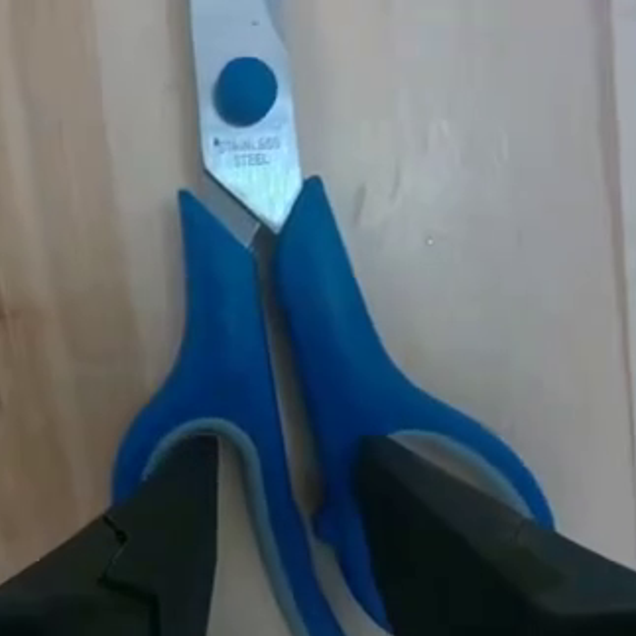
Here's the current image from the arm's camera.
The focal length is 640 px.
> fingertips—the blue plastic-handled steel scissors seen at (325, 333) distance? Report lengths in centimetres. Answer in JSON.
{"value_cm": 2.3}
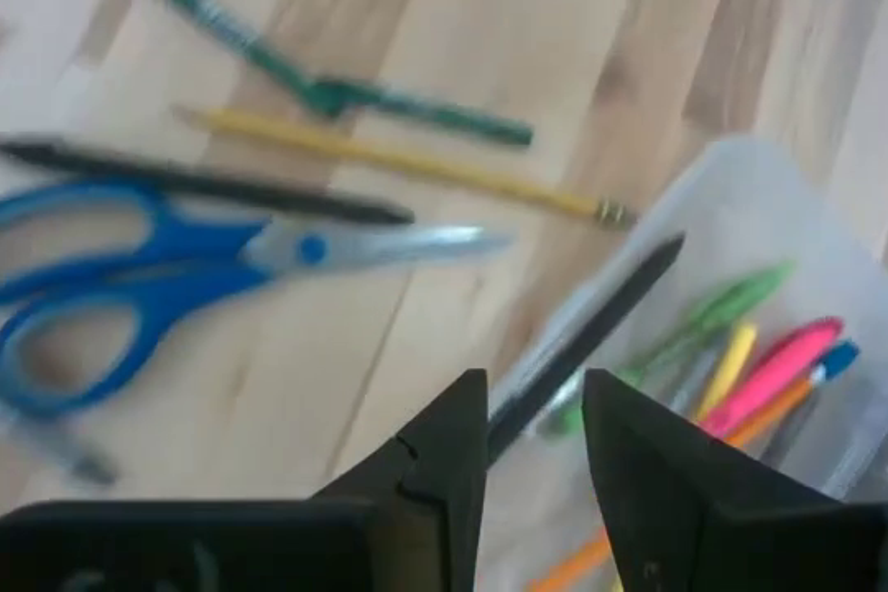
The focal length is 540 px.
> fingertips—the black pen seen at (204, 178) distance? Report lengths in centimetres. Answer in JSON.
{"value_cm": 15.4}
